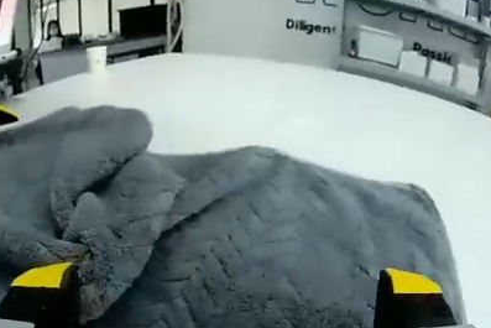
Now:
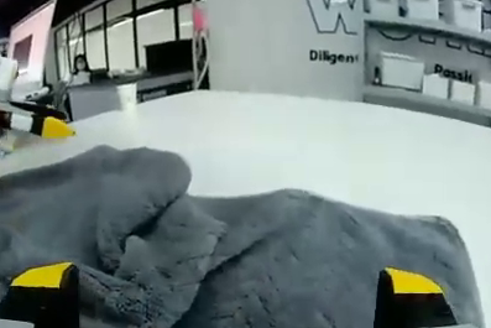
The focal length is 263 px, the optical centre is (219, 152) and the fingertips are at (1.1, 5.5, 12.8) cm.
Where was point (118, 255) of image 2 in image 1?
[68, 213]
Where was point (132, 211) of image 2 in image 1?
[87, 165]
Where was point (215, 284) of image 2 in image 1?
[170, 242]
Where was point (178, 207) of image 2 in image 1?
[137, 163]
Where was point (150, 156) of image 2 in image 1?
[111, 113]
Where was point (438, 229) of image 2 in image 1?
[413, 197]
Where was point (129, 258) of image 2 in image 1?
[80, 216]
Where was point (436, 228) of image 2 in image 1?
[411, 196]
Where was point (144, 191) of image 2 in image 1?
[101, 146]
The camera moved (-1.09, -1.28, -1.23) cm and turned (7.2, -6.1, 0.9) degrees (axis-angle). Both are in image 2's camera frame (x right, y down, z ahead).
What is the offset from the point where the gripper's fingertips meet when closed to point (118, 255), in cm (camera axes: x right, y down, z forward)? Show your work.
In image 1: (68, 213)
Lens distortion: too large to triangulate
Estimated depth ≈ 19.8 cm
Right of the camera ≈ -8.6 cm
Down from the camera ≈ 8.7 cm
From the fingertips = (right, down, depth) − fingertips = (-8.6, 8.7, 19.8) − (1.1, 5.5, 12.8) = (-9.7, 3.2, 7.0) cm
Between the fingers? no
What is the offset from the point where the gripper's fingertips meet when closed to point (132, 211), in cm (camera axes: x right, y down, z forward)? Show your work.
In image 1: (87, 165)
Lens distortion: too large to triangulate
Estimated depth ≈ 24.7 cm
Right of the camera ≈ -8.7 cm
Down from the camera ≈ 5.8 cm
From the fingertips = (right, down, depth) − fingertips = (-8.7, 5.8, 24.7) − (1.1, 5.5, 12.8) = (-9.8, 0.3, 11.9) cm
Between the fingers? no
